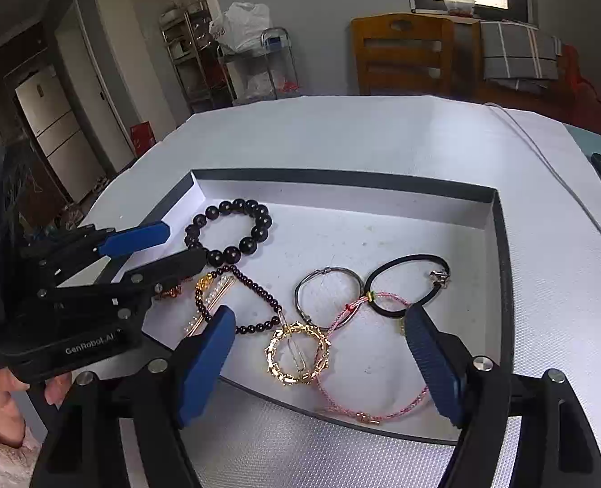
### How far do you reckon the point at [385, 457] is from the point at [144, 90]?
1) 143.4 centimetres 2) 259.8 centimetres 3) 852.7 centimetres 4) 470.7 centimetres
2

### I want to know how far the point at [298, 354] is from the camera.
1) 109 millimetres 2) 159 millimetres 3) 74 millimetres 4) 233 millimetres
2

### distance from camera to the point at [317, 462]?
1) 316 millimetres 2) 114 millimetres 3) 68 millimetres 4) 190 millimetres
2

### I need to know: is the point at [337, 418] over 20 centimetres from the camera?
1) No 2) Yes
1

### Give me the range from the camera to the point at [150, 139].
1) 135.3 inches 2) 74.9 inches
2

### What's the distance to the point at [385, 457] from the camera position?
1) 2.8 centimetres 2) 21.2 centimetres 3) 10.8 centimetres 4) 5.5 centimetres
3

